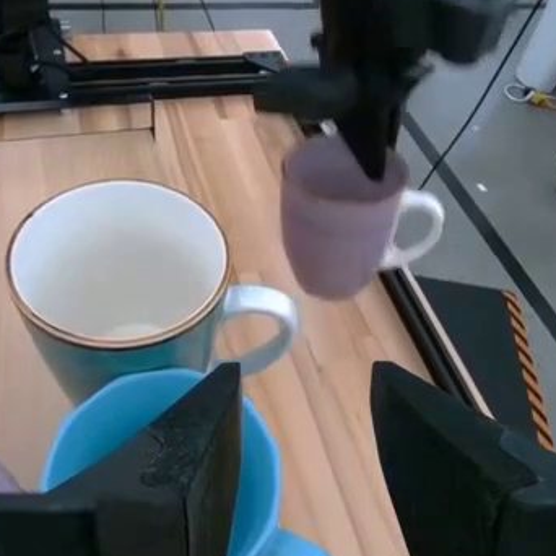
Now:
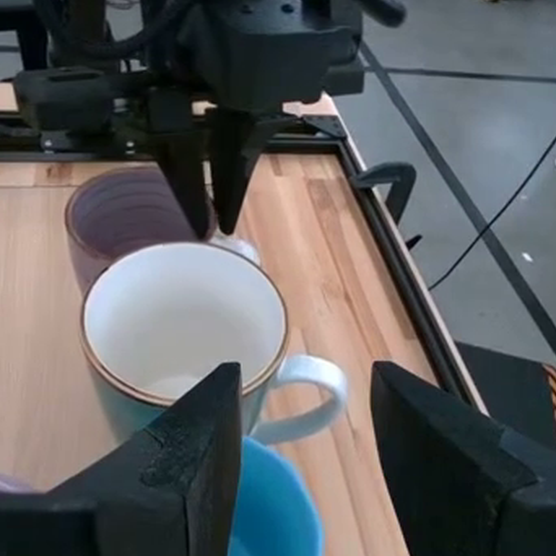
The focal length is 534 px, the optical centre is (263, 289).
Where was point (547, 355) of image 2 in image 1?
[504, 281]
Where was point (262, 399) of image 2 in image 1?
[212, 332]
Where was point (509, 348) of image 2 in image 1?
[469, 278]
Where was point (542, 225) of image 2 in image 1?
[494, 154]
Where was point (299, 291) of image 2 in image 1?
[254, 235]
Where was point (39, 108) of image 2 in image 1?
moved
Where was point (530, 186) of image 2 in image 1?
[481, 116]
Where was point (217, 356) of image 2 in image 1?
[160, 297]
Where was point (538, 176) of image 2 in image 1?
[488, 105]
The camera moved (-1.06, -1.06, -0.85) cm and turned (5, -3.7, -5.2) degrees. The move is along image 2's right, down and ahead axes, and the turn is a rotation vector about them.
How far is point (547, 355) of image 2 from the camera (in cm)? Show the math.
In image 1: (504, 281)
Lens distortion: small
Corrected for the turn = (504, 281) rotated by (-5, 3.7, 5.2) degrees = (546, 352)
Disparity in y = 352 - 355 = -3 px, too small to triangulate
Depth by eye ≈ 169.0 cm
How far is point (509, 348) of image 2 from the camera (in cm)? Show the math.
In image 1: (469, 278)
Lens distortion: small
Corrected for the turn = (469, 278) rotated by (-5, 3.7, 5.2) degrees = (508, 346)
Disparity in y = 346 - 348 = -2 px, too small to triangulate
Depth by eye ≈ 168.2 cm
